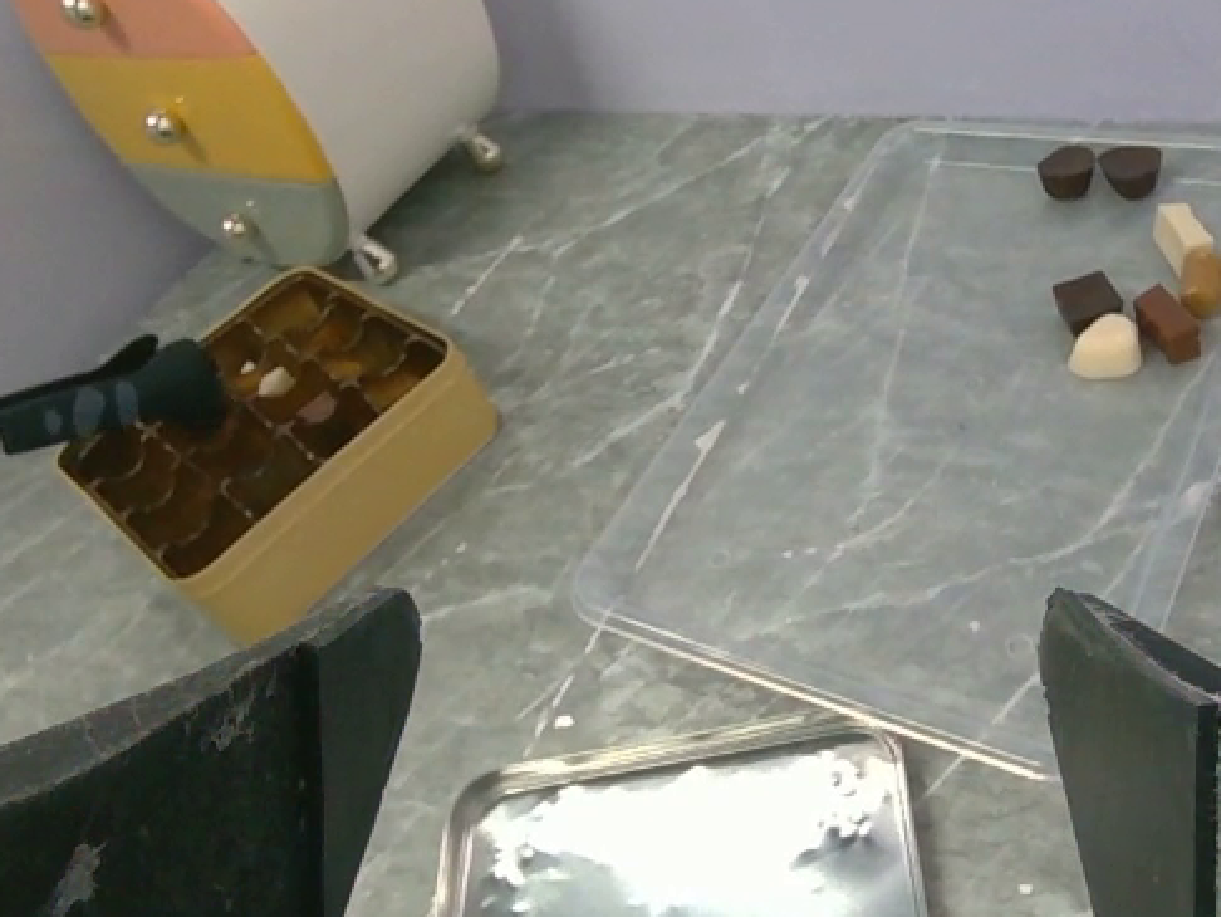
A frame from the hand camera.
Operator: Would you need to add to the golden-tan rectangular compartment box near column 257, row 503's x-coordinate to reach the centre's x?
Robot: yes
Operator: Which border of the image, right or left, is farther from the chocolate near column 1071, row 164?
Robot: left
